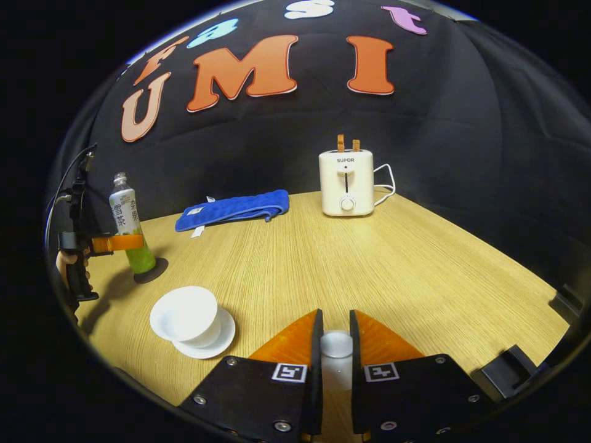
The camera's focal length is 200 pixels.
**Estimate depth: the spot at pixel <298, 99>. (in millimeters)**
627 millimeters

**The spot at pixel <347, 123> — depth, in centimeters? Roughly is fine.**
68 centimeters

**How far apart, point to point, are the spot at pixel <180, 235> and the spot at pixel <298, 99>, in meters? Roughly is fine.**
0.68 meters

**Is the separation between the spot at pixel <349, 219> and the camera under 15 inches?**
no

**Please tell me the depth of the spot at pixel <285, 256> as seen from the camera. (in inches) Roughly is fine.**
15 inches

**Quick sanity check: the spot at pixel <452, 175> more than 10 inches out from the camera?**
yes

